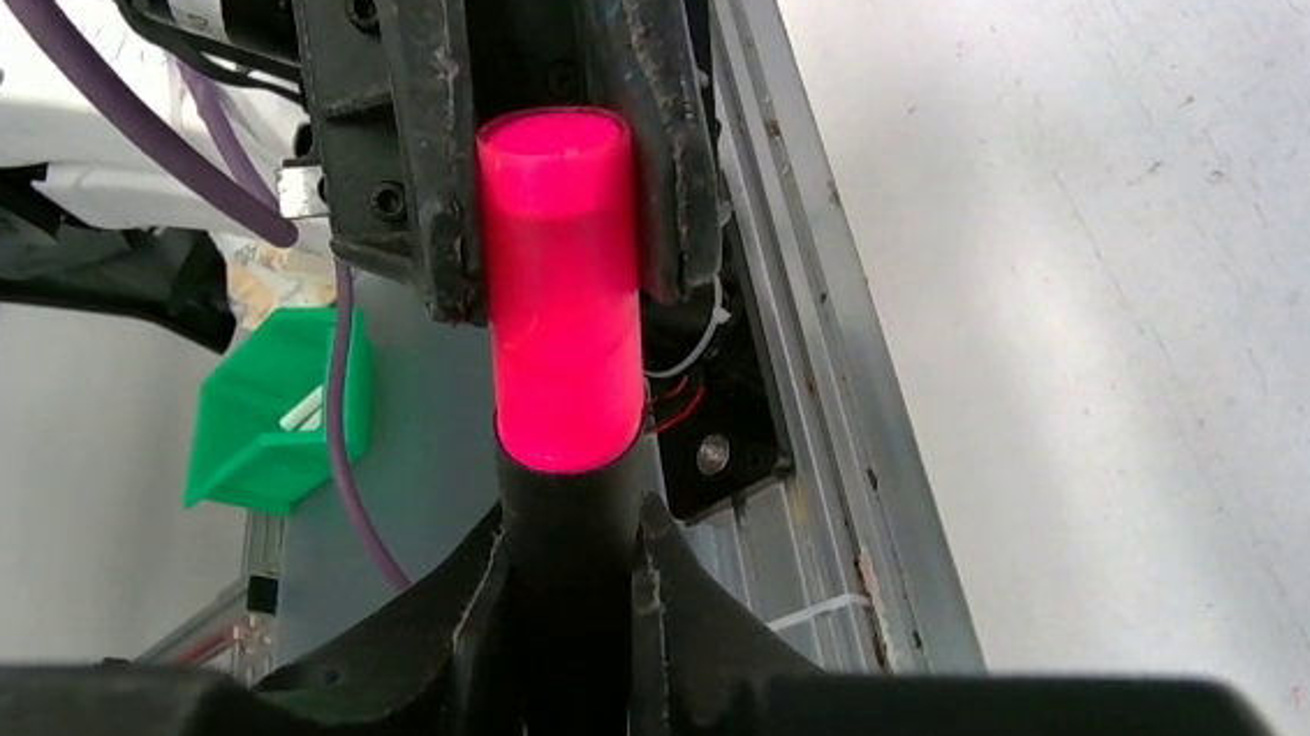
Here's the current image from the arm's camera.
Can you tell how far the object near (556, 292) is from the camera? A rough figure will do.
9 centimetres.
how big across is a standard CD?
A standard CD is 120 mm in diameter.
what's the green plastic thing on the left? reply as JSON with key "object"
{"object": "open storage bin"}
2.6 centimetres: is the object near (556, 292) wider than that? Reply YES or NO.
NO.
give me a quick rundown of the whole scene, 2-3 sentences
A bright pink cylinder sits upright in the frame between black gripper jaws, with more black fingers at the bottom edge. A metal rail and a scuffed white surface run along the right. On the left there are purple cables, a green plastic bin and some white and black material.
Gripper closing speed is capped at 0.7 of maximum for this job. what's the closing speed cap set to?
0.7 of maximum
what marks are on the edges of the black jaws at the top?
pale scuffs and nicks from wear
